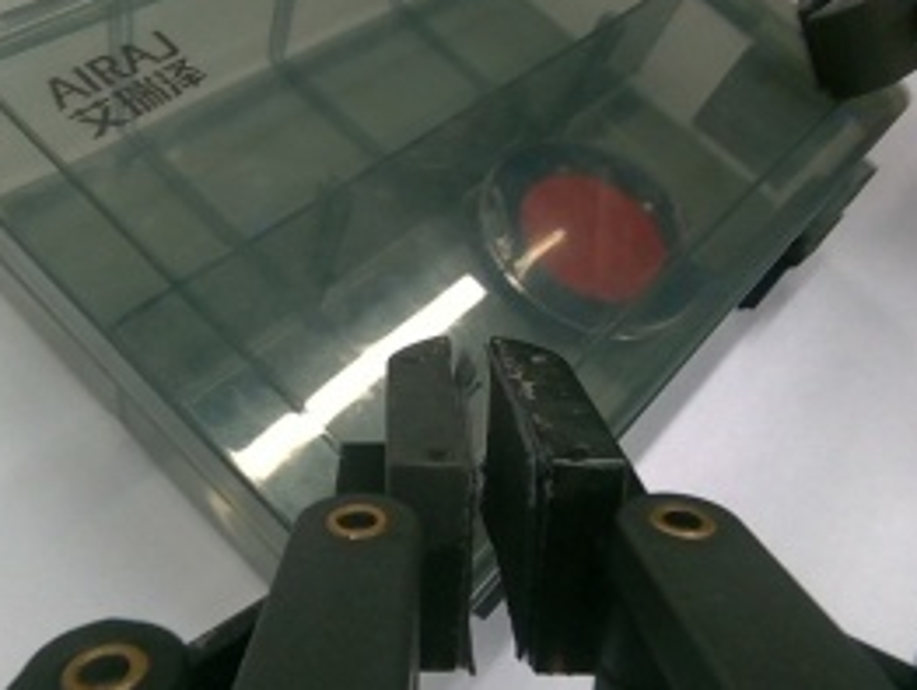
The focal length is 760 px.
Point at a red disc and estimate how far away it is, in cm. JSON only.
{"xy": [596, 239], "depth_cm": 19.3}
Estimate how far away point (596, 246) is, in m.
0.19
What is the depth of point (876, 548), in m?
0.18
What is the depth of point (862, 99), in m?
0.20
